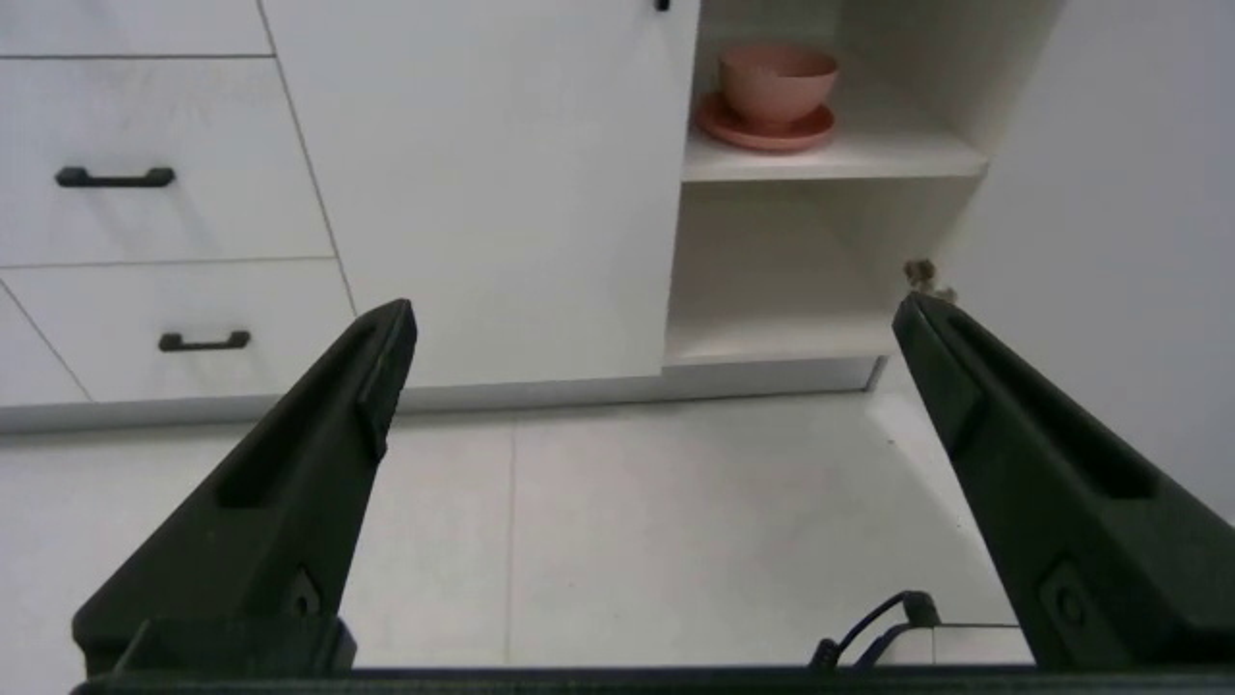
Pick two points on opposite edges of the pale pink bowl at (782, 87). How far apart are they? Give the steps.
True size ≈ 12.3 cm
Opposite edges: (722, 87), (830, 87)
Size in the image = 830 - 722 = 108 px
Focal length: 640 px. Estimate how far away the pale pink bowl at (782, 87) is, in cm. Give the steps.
Distance from the camera = focal length × true size / size in the image = 640 × 12.3 / 108 = 72.9 cm
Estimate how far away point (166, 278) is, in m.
0.710
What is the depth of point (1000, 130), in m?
0.722
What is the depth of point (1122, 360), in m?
0.630
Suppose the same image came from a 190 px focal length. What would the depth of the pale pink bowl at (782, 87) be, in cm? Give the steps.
Distance from the camera = focal length × true size / size in the image = 190 × 12.3 / 108 = 21.6 cm
